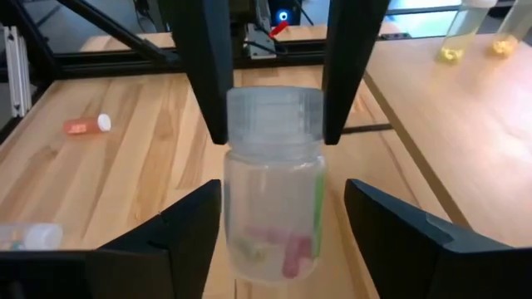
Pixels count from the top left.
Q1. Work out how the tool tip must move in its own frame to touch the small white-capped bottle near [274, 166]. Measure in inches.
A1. left by 0.3 inches, then up by 0.9 inches, then back by 1.0 inches

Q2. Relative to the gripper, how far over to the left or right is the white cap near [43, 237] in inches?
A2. left by 9.7 inches

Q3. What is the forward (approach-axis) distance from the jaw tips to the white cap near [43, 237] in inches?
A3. 5.4 inches

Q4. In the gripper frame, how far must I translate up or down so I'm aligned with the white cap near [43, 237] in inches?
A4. down by 5.3 inches

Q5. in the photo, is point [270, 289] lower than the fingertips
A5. yes

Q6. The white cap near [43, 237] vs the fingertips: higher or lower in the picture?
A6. lower

